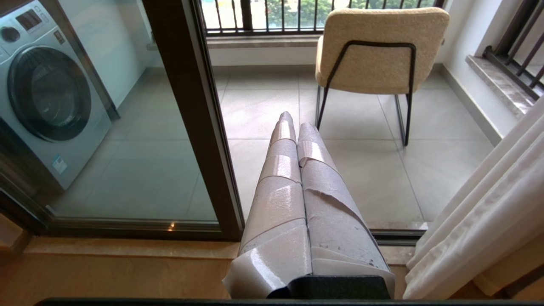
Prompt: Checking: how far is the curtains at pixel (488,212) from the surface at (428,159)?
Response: 102.9 centimetres

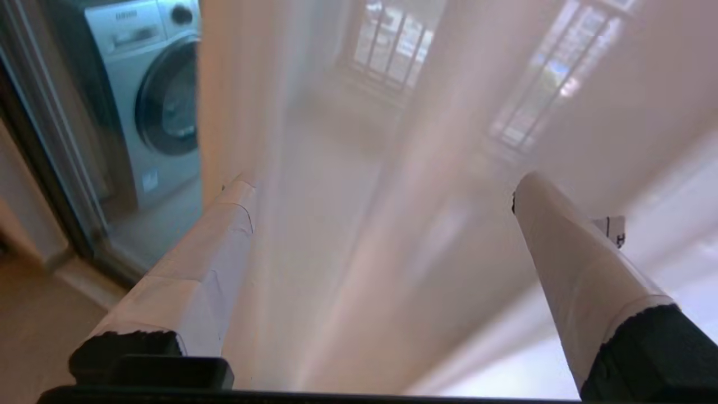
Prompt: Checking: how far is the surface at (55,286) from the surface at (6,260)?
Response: 20.3 centimetres

